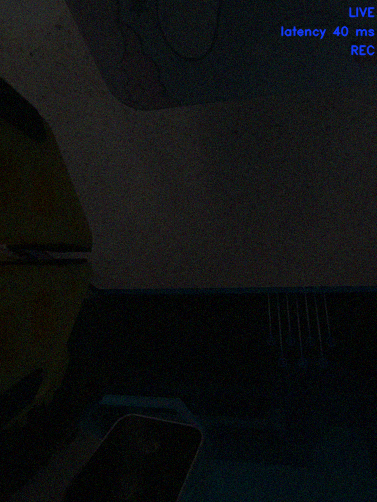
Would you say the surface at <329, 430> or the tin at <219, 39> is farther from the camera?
the surface at <329, 430>
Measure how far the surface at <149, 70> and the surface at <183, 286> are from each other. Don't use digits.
fifty centimetres
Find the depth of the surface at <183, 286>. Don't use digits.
fifty-nine centimetres
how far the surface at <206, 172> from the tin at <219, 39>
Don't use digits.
eighteen centimetres
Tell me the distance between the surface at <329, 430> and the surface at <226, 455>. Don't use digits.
eighteen centimetres
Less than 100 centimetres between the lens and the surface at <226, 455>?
yes
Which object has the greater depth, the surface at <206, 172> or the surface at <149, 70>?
the surface at <206, 172>
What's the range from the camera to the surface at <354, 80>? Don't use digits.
eleven centimetres
